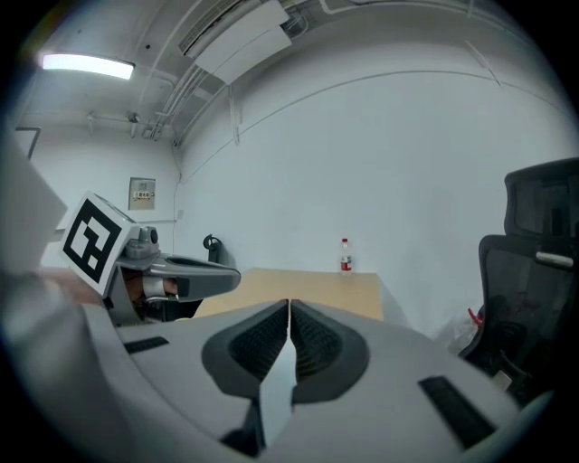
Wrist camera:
Question: Out of pixel (392, 288) and pixel (266, 132), which one is the farther away? Answer in JSON.
Answer: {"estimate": "pixel (266, 132)"}

Question: What's the depth to pixel (315, 283), in inches? Answer in JSON.
Answer: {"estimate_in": 30.5}

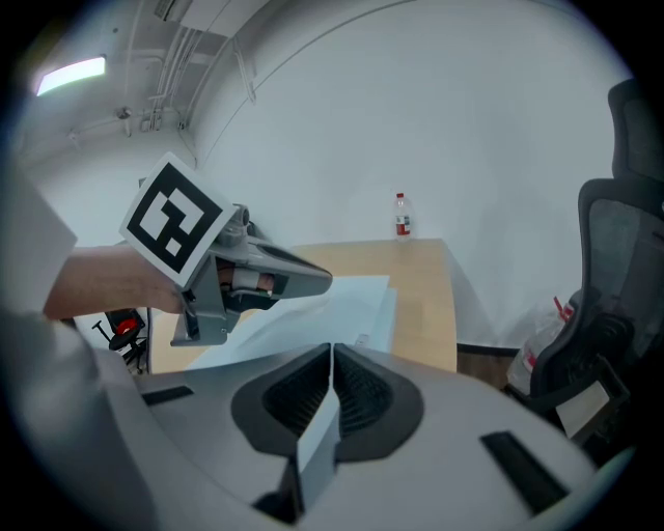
Question: Out of pixel (455, 161) and pixel (444, 317), which one is the farther away? Answer in JSON.
Answer: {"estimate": "pixel (455, 161)"}

Question: What's the depth to pixel (367, 272), in inches? Answer in JSON.
Answer: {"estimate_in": 20.7}

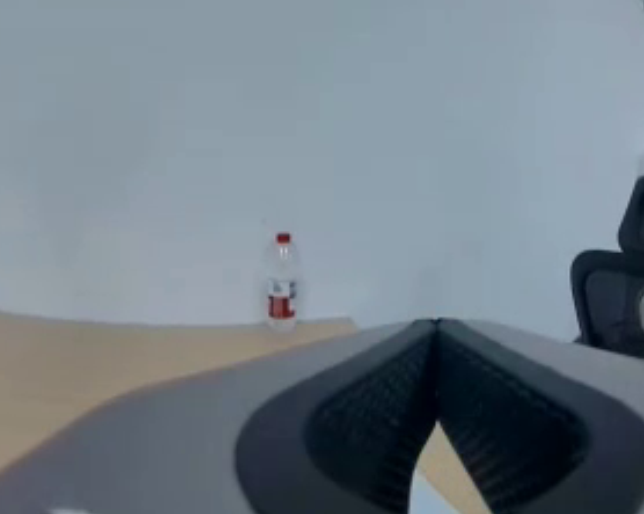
Question: Out of pixel (297, 255) and pixel (594, 133), which one is the farther away? Answer in JSON.
Answer: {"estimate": "pixel (594, 133)"}

Question: What's the depth to pixel (469, 26), in inches? Answer in JSON.
Answer: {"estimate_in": 33.9}

